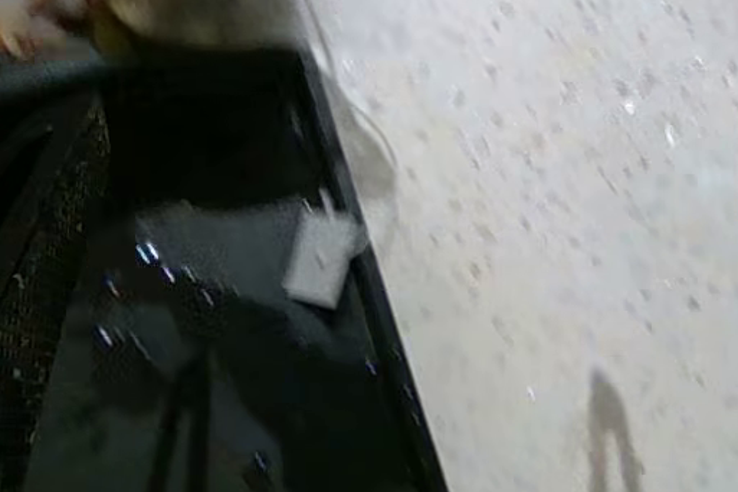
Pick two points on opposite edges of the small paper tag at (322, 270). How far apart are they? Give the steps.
Real span ≈ 2.3 cm
Endpoints: (313, 306), (337, 213)
Apparent span = √((337 - 313)² + (306 - 213)²) = 96 px
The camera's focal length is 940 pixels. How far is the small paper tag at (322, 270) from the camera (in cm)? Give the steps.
Distance = focal length · real span / apparent span = 940 · 2.3 / 96 = 22.5 cm
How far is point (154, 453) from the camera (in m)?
0.226
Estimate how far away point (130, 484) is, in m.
0.225
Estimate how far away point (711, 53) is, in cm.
25.7
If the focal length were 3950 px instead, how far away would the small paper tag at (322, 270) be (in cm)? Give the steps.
Distance = focal length · real span / apparent span = 3950 · 2.3 / 96 = 94.6 cm
